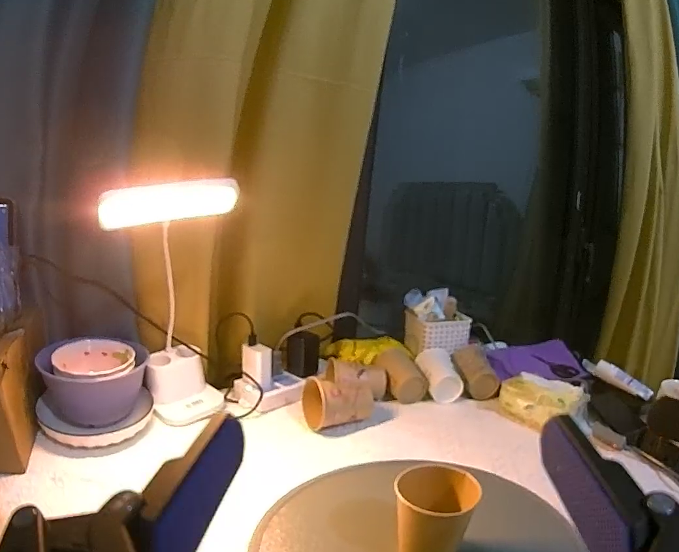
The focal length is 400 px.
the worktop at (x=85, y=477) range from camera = 33 cm
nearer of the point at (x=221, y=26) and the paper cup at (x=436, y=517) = the paper cup at (x=436, y=517)
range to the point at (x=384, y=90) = 74 cm
